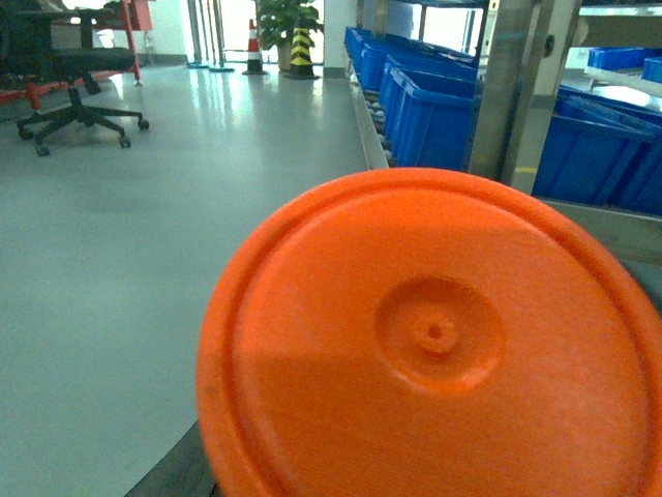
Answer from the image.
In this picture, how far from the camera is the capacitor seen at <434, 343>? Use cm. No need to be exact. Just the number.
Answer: 7
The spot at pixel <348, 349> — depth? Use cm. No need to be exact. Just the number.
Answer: 8
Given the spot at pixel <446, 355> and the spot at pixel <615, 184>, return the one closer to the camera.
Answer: spot at pixel <446, 355>
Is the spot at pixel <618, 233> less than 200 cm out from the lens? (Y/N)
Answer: Y.
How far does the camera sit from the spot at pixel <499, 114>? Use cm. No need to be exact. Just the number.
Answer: 68
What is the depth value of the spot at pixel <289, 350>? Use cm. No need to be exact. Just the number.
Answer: 8
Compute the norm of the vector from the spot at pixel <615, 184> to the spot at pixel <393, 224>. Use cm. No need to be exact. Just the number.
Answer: 102
